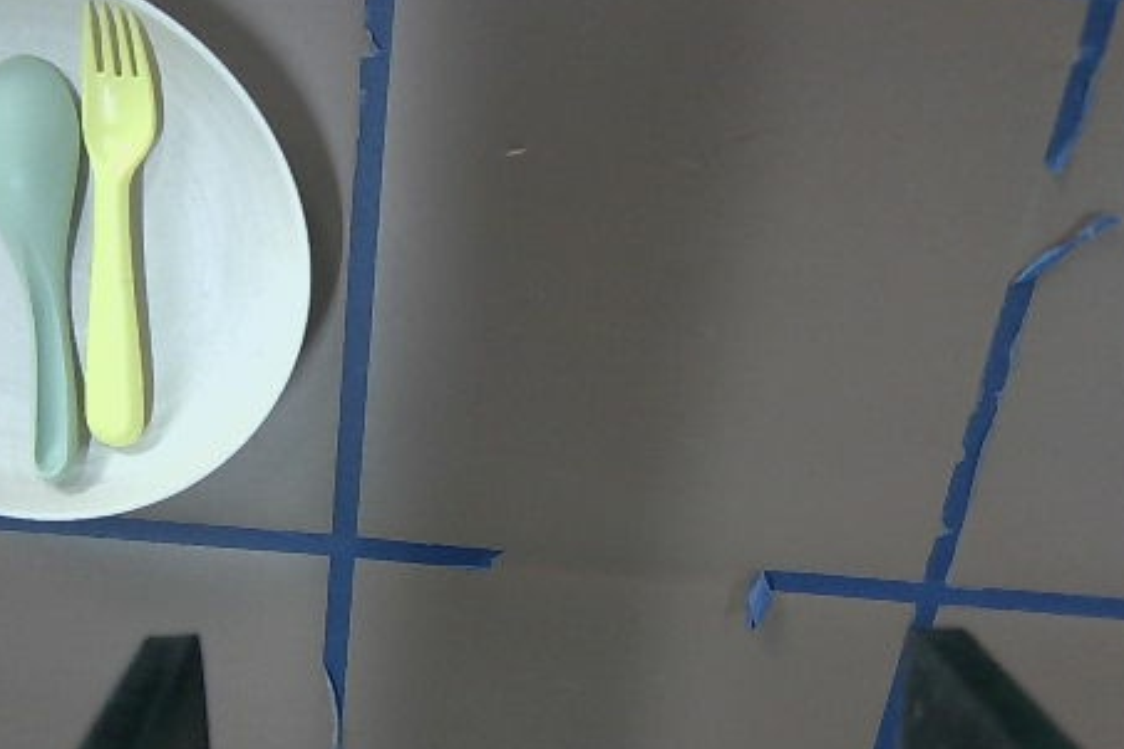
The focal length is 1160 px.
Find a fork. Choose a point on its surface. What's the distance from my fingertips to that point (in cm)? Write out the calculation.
Where the fingertips would meet: at (549, 660), depth ≈ 15.9 cm
Fork: at (117, 73), depth ≈ 38.3 cm
Ahead = object depth - fingertip depth = 38.3 - 15.9 = 22.4 cm
Right of the fingertips ≈ -12.6 cm
Down from the fingertips ≈ -13.9 cm
Distance = √(ahead² + right² + down²) = √(22.4² + (-12.6)² + (-13.9)²) = 29.2 cm
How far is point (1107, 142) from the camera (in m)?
0.399
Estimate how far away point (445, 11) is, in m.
0.385
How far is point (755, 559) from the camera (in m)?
0.460
